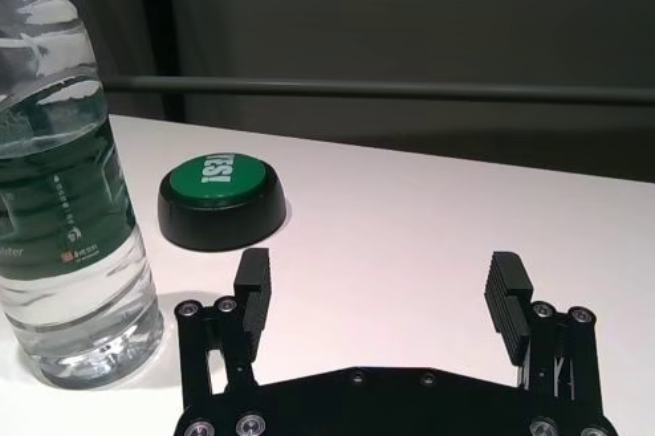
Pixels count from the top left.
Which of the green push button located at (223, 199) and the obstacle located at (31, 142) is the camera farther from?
green push button
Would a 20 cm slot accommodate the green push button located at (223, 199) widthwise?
yep
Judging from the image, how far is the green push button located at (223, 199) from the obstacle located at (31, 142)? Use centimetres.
15.5
